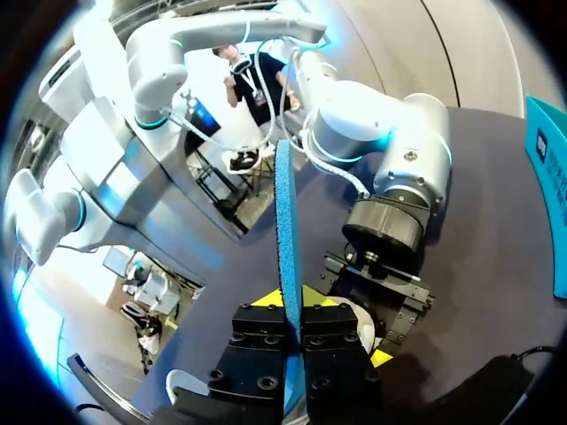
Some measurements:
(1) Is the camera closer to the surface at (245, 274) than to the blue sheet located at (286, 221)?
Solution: no
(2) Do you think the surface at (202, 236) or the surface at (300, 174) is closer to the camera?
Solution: The surface at (300, 174), it seems.
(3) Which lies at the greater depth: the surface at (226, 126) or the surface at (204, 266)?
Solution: The surface at (226, 126), I'd say.
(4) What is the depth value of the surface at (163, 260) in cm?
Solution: Maybe 61.1cm.
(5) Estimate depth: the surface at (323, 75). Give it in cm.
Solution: 29.0cm.
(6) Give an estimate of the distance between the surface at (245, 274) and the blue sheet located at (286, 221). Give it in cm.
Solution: About 31.4cm, straight-line.
